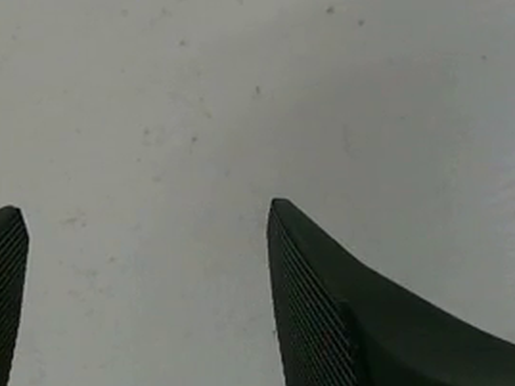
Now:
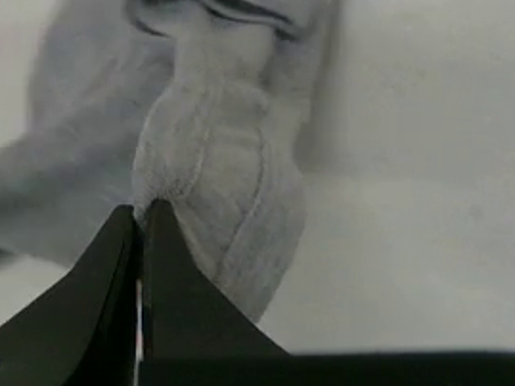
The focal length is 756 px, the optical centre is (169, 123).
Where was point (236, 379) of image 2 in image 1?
on the gripper
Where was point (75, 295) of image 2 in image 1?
on the gripper
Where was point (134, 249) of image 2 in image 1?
on the gripper
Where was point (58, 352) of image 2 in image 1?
on the gripper
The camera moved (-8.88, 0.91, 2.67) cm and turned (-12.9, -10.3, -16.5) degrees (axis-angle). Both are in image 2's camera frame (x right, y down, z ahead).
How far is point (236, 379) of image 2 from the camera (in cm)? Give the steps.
Match in image 1: it moves with the camera, so can't triangulate
Estimated depth ≈ 3.3 cm
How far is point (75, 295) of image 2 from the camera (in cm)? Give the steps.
Match in image 1: it moves with the camera, so can't triangulate
Estimated depth ≈ 9.8 cm
